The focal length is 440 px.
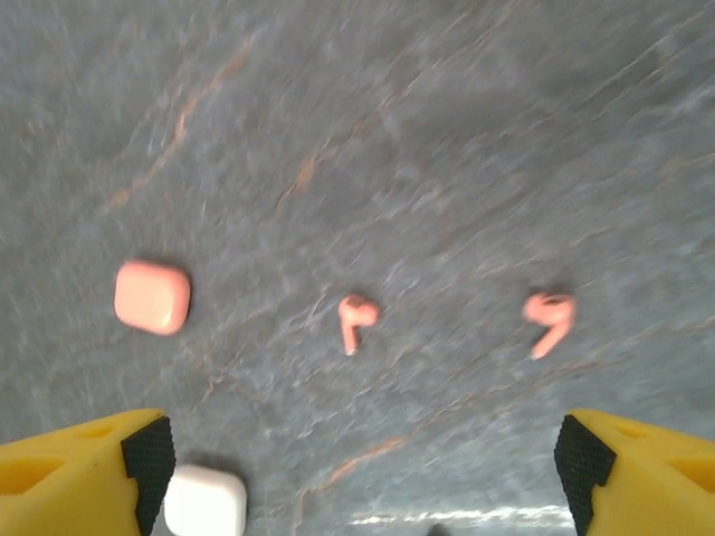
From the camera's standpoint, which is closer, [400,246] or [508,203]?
[508,203]

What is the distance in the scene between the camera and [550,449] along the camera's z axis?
214mm

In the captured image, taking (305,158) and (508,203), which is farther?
(305,158)

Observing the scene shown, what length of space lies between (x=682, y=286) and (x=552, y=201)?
0.068m

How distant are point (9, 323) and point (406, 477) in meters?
0.375

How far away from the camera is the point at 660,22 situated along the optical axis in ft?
0.663

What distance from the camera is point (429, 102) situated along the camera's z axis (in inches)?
9.61

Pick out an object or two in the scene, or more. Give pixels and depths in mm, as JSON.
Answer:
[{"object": "white case", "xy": [205, 503], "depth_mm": 272}]

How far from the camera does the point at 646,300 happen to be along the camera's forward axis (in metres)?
0.200

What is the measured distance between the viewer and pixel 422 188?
244 millimetres

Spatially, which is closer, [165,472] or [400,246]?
[165,472]

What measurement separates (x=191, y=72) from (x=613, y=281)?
0.304 m

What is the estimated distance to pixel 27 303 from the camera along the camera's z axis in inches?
14.86

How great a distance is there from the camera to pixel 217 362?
295 millimetres

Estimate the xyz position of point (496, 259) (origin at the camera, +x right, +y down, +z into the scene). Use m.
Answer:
(0.070, -0.002, 0.227)

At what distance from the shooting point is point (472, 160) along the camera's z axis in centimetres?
23.4

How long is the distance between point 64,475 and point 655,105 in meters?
0.251

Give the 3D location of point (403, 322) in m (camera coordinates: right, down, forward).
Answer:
(0.023, 0.032, 0.245)
